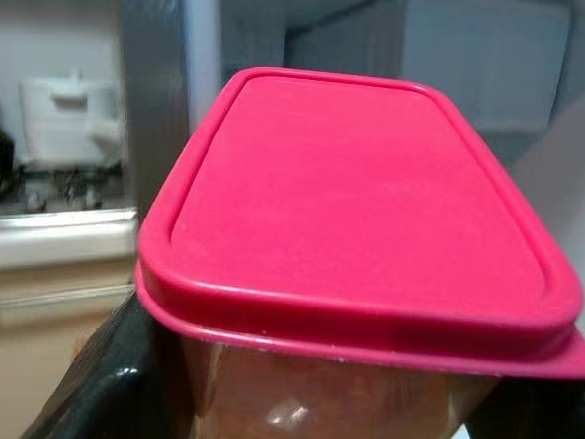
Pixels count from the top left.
depth to the spot at (454, 38) = 0.307 m
the spot at (79, 251) to the spot at (28, 298) dist = 0.095 m
depth to the spot at (28, 298) = 0.547 m
measured depth of the spot at (159, 71) = 0.145 m
the spot at (521, 125) → the spot at (454, 38) length = 0.116 m
measured depth of the spot at (222, 177) = 0.071 m
the spot at (343, 188) camera range = 0.072 m
